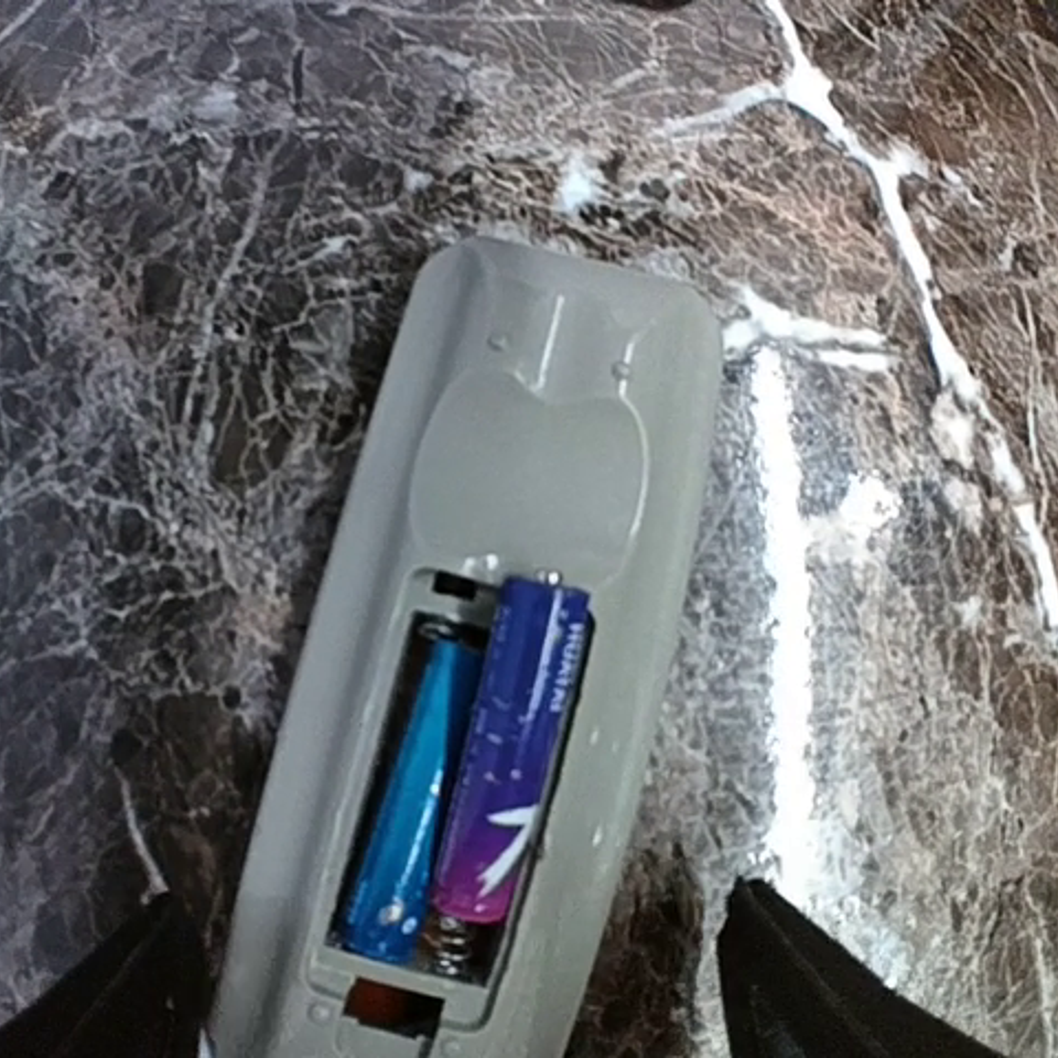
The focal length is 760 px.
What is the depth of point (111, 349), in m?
0.128
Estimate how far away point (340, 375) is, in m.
0.125
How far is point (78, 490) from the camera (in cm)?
12.2
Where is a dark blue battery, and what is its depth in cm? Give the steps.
Pixel: (532, 677)
Edge pixels: (467, 739), (551, 758)
Apparent size = sqrt((551 - 467)^2 + (758 - 739)^2) = 86 px
Real size ≈ 1.0 cm
Distance = focal length * real size / apparent size = 760 * 1.0 / 86 = 8.8 cm
